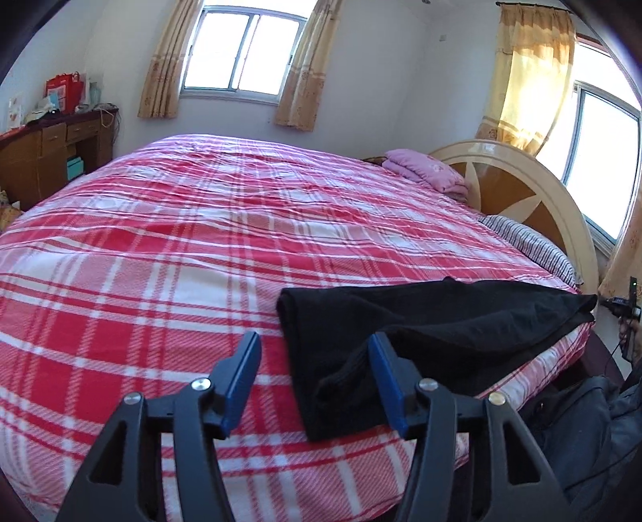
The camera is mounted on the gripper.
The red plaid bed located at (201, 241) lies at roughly 9.4 inches from the camera.
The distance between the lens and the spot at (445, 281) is 11.4 inches.
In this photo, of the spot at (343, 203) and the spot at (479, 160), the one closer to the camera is the spot at (343, 203).
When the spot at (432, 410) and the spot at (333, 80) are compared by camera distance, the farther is the spot at (333, 80).
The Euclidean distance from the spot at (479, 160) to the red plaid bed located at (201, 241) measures 71.0 inches.
